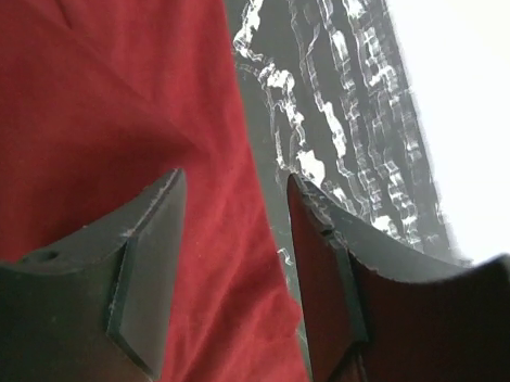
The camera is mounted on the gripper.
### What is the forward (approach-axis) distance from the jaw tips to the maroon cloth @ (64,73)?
0.056 meters

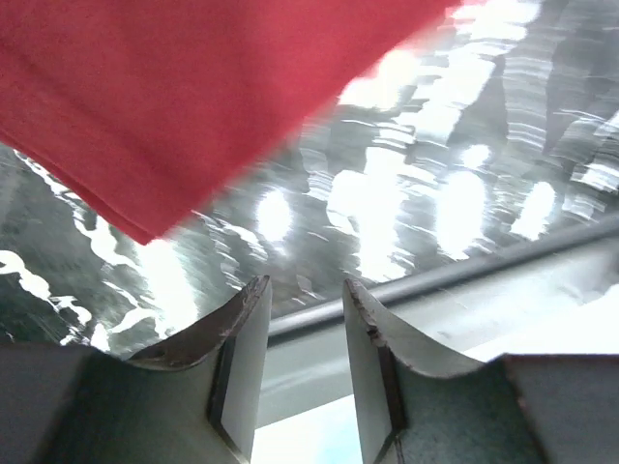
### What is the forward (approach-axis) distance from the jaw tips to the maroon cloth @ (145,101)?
0.031 meters

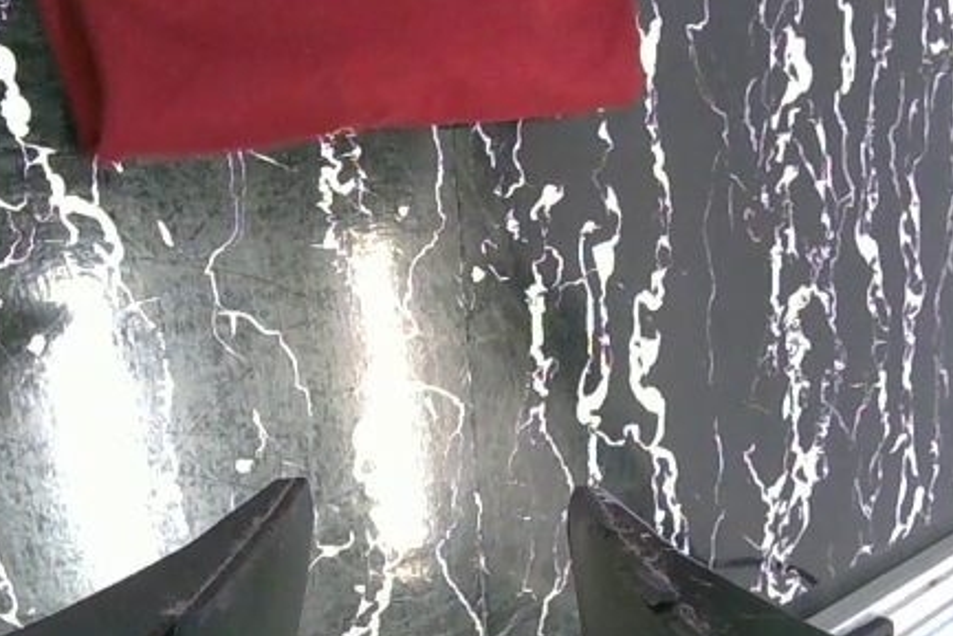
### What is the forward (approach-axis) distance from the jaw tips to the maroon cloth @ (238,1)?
0.221 meters

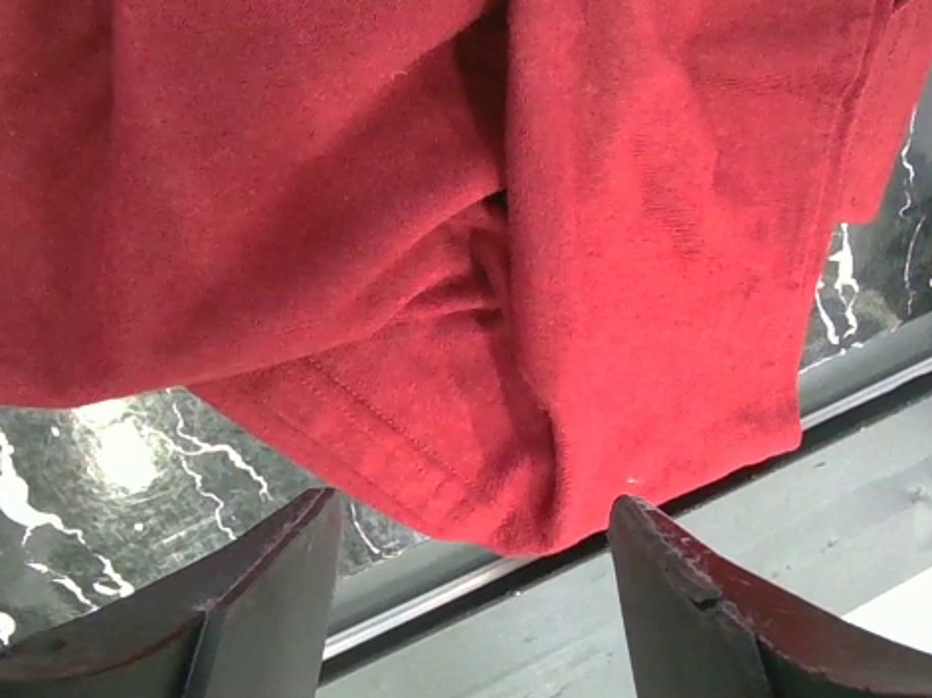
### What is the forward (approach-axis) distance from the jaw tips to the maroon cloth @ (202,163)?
0.069 meters

